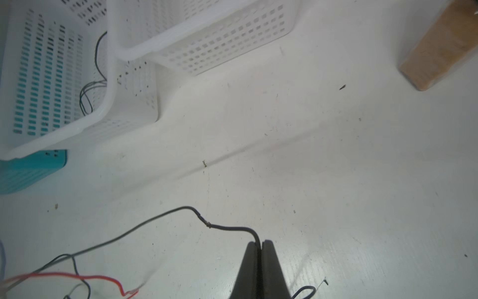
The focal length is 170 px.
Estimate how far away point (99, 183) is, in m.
0.37
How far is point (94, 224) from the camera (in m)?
0.35
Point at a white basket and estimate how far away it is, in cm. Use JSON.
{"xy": [203, 32], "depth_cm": 20.8}
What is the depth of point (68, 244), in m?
0.37
